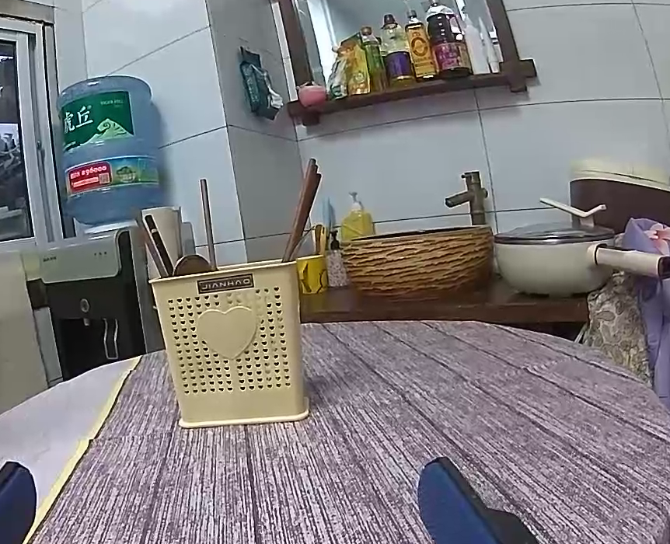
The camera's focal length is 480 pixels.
Depth to point x=467, y=3, please. Measure in inches.
Answer:
49.8 inches
what is distance of the purple striped cloth seen at x=341, y=510 to the camera
Measure in inches.
Answer:
11.4 inches
Looking at this photo, what's the depth of point x=426, y=491? Measure in inches.
Answer:
4.3 inches
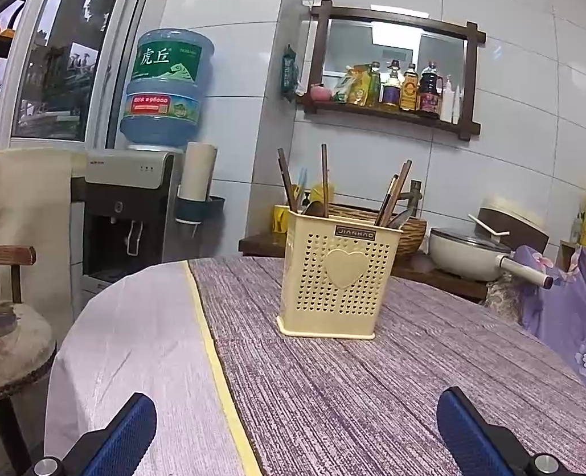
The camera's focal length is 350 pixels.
Depth to the cream perforated utensil holder seen at x=334, y=277, please. Measure in inches.
Answer:
16.9 inches
what is distance of point x=56, y=143 to the camera
Measure in inches.
Answer:
35.0 inches
Looking at this photo, what's the depth of the round table seen at x=380, y=411? Measure in inches.
Answer:
11.3 inches
